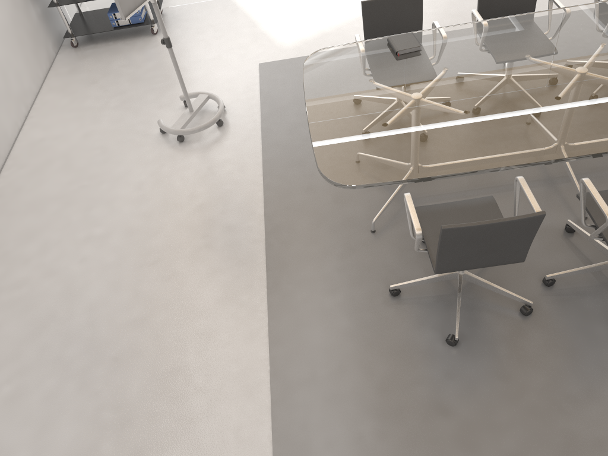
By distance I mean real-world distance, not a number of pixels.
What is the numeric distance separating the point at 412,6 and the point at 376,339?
2305 mm

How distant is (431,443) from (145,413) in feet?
4.55

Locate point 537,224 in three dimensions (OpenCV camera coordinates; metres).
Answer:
(0.97, -0.01, 2.18)

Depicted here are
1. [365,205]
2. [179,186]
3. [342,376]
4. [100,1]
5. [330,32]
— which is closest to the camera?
[342,376]

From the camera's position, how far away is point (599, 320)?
8.67 feet

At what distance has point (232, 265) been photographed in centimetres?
320

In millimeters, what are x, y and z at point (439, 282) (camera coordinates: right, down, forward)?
(749, 301, 2921)

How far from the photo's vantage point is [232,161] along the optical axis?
153 inches

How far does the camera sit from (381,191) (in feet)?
11.3

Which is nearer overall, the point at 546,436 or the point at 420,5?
the point at 546,436

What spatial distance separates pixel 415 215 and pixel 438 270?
27cm

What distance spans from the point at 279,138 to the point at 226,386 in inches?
78.6

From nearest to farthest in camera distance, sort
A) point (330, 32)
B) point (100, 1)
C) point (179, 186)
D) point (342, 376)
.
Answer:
point (342, 376)
point (179, 186)
point (330, 32)
point (100, 1)

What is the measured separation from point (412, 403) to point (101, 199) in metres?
2.57

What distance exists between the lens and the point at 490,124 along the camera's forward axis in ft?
8.71

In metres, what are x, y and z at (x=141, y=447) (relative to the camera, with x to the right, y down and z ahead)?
(-0.78, 1.05, 2.51)

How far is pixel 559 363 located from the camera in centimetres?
252

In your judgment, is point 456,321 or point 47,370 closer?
point 456,321

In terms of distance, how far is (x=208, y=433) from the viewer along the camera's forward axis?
99.2 inches

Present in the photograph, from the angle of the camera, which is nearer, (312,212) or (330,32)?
(312,212)

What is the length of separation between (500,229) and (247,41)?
3.67 meters

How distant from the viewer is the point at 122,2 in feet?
10.7

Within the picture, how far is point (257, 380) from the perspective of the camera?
2.67m
